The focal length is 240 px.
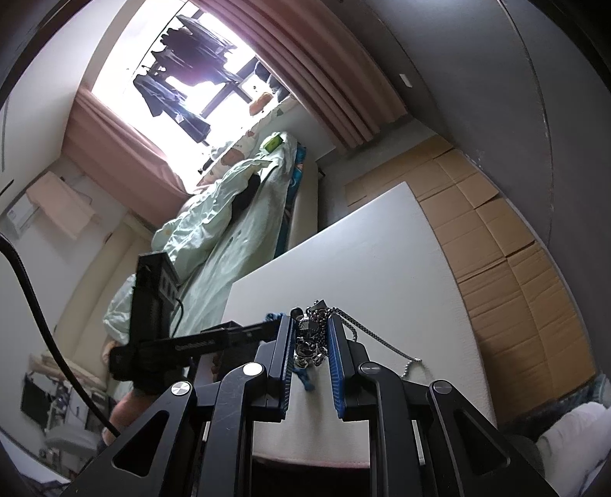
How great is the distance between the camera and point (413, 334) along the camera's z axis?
0.197 metres

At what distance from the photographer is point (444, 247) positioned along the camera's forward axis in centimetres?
71.3

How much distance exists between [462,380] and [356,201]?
1.208 meters

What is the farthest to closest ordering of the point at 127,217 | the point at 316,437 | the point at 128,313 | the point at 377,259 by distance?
the point at 127,217
the point at 128,313
the point at 377,259
the point at 316,437

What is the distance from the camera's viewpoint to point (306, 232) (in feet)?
3.388

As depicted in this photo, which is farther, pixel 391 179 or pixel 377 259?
pixel 391 179

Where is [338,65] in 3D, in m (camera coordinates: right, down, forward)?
(0.212, -1.204, 1.208)

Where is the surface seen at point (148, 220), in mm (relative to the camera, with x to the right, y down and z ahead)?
(-1727, -330, 2201)

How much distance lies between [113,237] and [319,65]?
8.345 ft

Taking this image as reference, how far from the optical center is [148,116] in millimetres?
1880

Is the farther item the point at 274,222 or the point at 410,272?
the point at 274,222

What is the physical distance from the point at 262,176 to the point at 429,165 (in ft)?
2.697

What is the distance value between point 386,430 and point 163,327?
9.03 inches

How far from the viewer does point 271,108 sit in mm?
1663

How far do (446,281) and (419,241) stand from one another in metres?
0.070

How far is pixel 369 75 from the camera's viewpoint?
1240mm

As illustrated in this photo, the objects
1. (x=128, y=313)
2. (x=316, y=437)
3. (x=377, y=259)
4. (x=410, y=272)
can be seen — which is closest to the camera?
(x=316, y=437)

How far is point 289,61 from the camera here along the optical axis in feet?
3.877

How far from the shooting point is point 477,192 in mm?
729

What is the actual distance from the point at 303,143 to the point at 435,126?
3.281ft

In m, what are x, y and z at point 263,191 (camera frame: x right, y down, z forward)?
(-0.174, -0.235, 0.952)

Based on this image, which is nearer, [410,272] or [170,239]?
[410,272]

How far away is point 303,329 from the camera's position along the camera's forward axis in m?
0.111
